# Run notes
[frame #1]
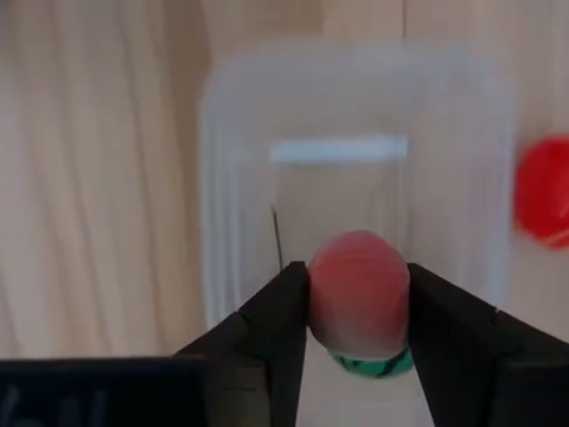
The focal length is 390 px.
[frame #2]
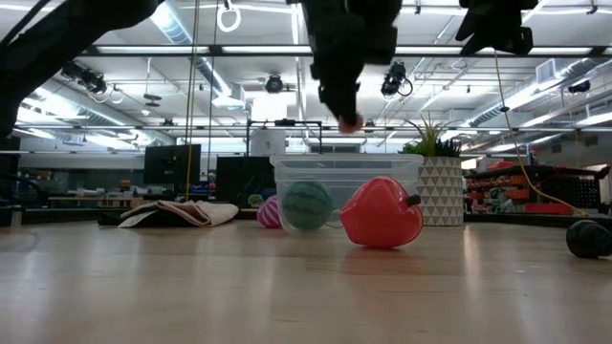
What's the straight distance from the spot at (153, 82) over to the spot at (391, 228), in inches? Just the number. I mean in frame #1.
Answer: 6.6
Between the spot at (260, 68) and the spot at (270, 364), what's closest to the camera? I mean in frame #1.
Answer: spot at (270, 364)
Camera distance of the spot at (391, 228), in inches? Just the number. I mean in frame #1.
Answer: 9.4
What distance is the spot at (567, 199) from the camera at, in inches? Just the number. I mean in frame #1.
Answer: 7.2
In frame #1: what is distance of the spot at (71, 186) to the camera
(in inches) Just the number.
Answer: 9.6
